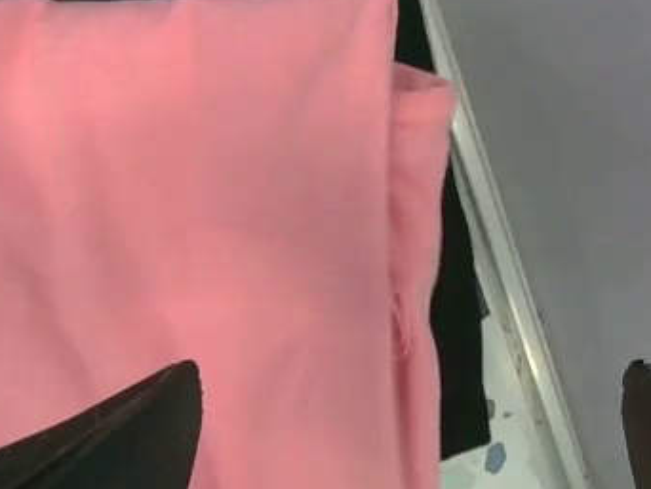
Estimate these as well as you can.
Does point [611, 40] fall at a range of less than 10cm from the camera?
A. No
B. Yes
A.
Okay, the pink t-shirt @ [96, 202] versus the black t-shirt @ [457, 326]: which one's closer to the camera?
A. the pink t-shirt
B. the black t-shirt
A.
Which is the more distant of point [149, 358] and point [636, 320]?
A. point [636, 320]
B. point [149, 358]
A.
